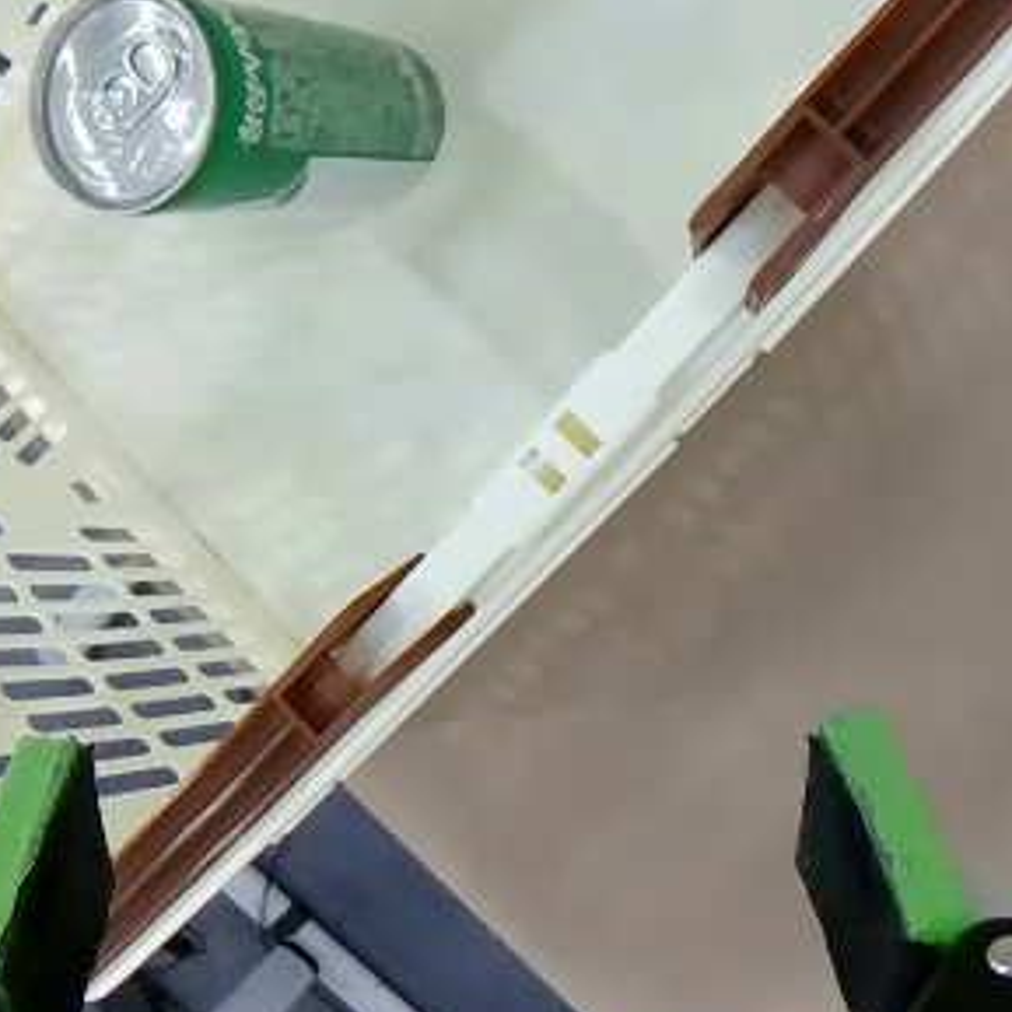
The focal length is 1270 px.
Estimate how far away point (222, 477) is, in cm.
42.6
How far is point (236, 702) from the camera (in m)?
0.391
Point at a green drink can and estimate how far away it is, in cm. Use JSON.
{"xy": [173, 103], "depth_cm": 26.5}
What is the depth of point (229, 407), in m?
0.421
